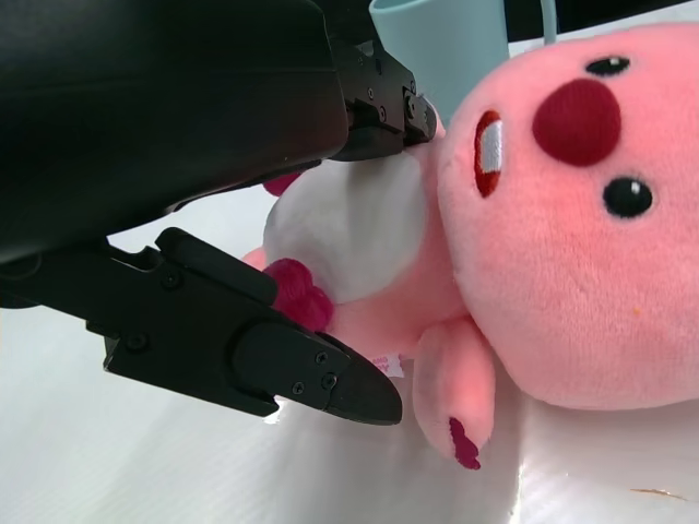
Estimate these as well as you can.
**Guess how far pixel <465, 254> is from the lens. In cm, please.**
11.1 cm

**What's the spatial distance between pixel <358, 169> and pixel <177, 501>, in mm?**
165 mm

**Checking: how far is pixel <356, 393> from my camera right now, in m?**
0.116 m

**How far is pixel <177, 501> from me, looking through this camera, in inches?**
7.4 in

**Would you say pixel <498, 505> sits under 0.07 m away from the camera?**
no

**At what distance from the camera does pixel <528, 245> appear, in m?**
0.100 m

